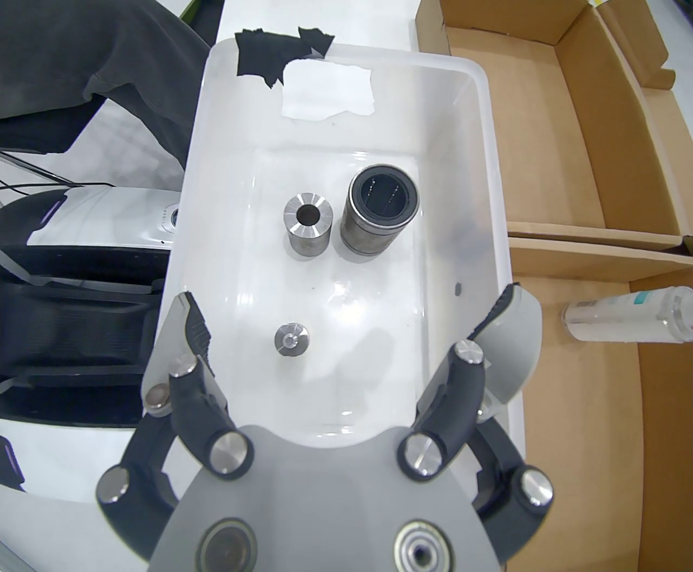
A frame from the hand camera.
- Suppose the image is rotated 180 degrees. Which of the black-bored linear bearing at pixel (x=379, y=208) or the white label at pixel (x=325, y=89) would end up nearer the bottom edge?
= the white label
- If you swept your eyes down from the top edge of the picture, which of the small metal stud at pixel (x=293, y=338) or the steel bushing at pixel (x=308, y=221) would you come to first?
= the steel bushing
